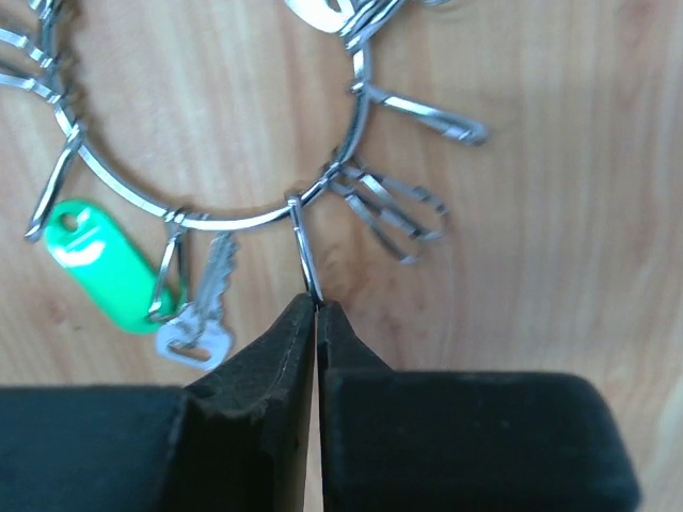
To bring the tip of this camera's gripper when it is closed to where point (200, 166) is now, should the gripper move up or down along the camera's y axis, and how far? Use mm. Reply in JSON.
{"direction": "up", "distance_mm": 43}

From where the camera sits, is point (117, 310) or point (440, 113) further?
point (117, 310)

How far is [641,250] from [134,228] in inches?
6.16

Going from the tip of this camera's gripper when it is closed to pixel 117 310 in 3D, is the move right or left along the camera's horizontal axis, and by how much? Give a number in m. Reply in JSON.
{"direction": "left", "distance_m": 0.065}

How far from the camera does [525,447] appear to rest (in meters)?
0.031

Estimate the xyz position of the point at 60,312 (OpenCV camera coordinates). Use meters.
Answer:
(-0.096, 0.019, 0.153)

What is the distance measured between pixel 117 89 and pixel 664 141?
0.495ft

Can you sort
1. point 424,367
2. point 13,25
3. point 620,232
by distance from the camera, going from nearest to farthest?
point 13,25 < point 620,232 < point 424,367

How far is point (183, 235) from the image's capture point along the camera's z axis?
140mm

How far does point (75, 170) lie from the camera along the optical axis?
13.2 cm

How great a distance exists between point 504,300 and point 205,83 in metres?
0.112

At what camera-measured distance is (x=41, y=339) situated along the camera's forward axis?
0.520 feet

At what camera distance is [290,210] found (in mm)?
135

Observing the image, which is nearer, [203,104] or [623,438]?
[203,104]

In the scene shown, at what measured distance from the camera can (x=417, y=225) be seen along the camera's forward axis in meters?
0.139

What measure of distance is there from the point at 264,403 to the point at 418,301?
92mm

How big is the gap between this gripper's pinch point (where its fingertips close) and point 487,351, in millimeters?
61

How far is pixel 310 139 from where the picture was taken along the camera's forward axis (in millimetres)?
128

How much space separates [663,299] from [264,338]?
5.12 inches

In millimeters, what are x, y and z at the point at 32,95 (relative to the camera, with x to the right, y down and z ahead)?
(-85, -44, 123)

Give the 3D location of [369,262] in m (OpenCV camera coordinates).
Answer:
(0.009, 0.002, 0.144)

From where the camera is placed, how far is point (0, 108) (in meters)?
0.124

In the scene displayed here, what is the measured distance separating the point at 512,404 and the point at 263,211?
113mm

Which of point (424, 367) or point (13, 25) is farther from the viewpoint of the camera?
point (424, 367)

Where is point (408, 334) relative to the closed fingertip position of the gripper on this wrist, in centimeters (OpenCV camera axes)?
(3.1, 0.9, 0.7)

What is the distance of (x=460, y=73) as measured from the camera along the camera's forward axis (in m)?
0.120

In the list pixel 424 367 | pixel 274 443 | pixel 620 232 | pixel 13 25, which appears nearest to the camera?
pixel 274 443
